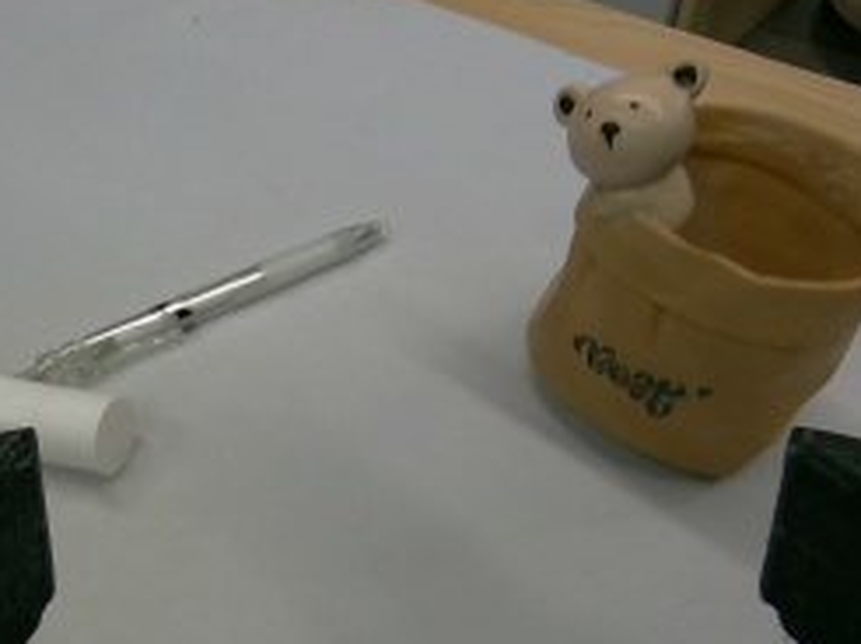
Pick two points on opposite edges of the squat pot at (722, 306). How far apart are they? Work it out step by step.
True size ≈ 9.6 cm
Edges: (604, 428), (771, 112)
Size in the image = √((771 - 604)² + (428 - 112)²) = 357 px
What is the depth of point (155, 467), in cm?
23.7
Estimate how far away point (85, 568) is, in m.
0.217
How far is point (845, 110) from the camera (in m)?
0.372
